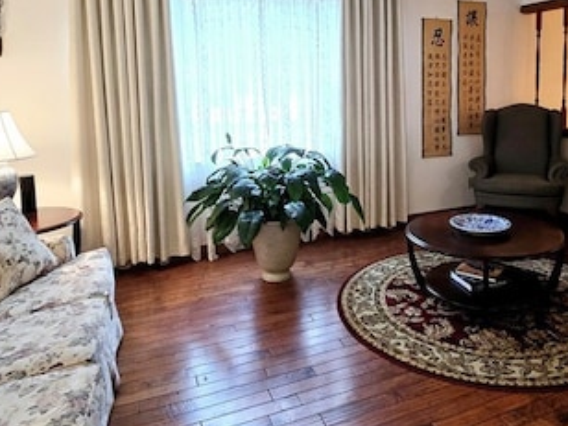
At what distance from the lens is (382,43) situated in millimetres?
4165

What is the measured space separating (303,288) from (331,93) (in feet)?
5.68

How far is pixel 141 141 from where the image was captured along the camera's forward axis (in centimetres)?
377

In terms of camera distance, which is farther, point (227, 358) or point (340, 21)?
point (340, 21)

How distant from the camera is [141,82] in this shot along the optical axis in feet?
12.0

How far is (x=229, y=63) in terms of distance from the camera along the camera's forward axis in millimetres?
3905

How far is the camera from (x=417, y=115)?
179 inches

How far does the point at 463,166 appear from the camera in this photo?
485cm

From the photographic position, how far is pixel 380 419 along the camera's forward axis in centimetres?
214

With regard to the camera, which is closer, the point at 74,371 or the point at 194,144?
the point at 74,371

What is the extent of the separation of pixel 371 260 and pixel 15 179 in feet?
7.76

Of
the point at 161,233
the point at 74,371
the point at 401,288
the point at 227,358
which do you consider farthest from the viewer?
the point at 161,233

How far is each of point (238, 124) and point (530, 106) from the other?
8.83ft

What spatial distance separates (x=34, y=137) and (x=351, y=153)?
239cm

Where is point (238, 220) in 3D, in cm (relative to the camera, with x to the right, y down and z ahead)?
(-27, 2, 338)

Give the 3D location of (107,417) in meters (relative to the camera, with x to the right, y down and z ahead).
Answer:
(-0.66, 0.77, 2.23)

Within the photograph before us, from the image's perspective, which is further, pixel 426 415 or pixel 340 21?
pixel 340 21

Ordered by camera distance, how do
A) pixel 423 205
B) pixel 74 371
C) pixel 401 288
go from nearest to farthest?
pixel 74 371, pixel 401 288, pixel 423 205

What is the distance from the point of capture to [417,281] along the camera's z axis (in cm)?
305

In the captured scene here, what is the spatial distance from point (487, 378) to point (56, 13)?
349 centimetres

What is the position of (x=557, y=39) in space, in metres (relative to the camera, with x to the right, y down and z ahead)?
(2.77, -1.75, 4.49)

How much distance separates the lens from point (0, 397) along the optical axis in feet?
5.78

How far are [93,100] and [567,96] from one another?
169 inches
